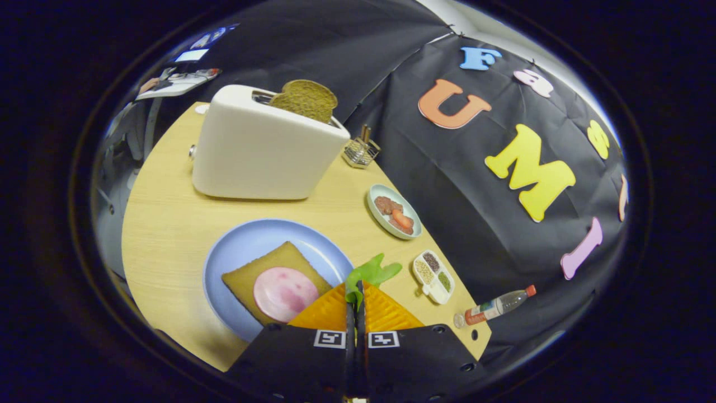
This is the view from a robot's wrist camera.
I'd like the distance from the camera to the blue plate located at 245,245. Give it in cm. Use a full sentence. From the lens, the blue plate located at 245,245 is about 19.3 cm away.
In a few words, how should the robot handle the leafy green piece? Grip it lightly to avoid crushing it.
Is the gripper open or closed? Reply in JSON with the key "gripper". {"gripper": "closed"}
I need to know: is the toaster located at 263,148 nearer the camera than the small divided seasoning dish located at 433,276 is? Yes.
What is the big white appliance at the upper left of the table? It is a toaster.
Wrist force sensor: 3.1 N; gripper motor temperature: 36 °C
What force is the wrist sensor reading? The wrist force sensor reads 3.1 N.
